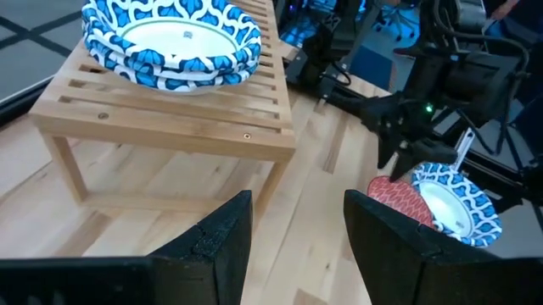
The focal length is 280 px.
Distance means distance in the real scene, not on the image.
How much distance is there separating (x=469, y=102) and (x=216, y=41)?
0.346 m

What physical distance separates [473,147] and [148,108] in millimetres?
770

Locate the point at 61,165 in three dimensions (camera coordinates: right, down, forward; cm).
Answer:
(-24.4, 1.2, 31.1)

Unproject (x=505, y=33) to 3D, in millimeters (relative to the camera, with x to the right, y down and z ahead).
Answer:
(2226, -1176, 2619)

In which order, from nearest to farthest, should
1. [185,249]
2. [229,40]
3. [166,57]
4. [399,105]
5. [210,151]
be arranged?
[185,249] < [166,57] < [210,151] < [229,40] < [399,105]

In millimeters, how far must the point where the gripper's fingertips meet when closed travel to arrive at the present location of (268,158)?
210

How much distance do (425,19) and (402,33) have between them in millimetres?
3868

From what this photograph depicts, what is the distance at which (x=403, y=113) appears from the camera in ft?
1.380

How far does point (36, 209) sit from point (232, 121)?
0.954 feet

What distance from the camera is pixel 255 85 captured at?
0.368 meters

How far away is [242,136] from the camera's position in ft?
0.988

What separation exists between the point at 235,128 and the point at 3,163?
0.348m

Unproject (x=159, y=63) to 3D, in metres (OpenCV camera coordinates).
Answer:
(-0.102, -0.080, 0.240)

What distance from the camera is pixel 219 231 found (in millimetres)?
70

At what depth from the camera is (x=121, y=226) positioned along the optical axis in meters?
0.373

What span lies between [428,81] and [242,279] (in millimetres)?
403

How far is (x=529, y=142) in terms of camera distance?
108.61 inches

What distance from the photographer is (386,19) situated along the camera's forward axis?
11.633 feet

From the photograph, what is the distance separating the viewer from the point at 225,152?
305 mm

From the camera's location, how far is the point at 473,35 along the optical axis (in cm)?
35.0

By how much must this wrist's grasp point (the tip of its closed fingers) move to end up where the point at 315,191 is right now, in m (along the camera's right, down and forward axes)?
(0.065, 0.047, 0.397)

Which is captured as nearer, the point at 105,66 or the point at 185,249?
the point at 185,249

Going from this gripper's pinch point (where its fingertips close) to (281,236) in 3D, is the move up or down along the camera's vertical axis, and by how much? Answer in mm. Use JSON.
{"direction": "down", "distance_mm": 109}

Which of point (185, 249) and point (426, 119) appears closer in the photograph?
point (185, 249)

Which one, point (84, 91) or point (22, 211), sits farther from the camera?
point (22, 211)

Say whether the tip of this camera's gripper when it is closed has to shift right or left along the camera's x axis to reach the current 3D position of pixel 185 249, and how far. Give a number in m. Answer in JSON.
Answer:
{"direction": "left", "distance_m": 0.030}

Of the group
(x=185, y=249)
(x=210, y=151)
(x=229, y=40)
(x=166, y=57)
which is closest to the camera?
(x=185, y=249)
